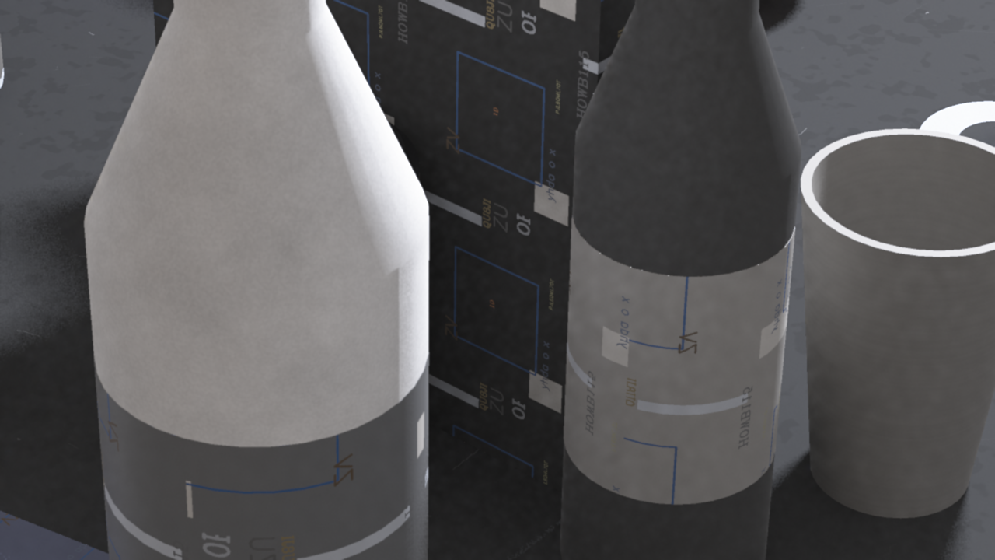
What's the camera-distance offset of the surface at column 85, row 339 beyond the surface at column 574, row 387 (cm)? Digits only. 12.9
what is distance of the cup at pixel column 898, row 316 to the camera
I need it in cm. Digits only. 78.9
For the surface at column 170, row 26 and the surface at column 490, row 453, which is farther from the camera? surface at column 490, row 453
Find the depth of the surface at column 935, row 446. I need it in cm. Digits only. 82.1
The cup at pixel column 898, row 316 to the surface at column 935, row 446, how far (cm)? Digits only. 5.1
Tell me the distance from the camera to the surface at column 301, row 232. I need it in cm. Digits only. 59.2
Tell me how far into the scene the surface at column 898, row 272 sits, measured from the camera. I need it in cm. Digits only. 78.0
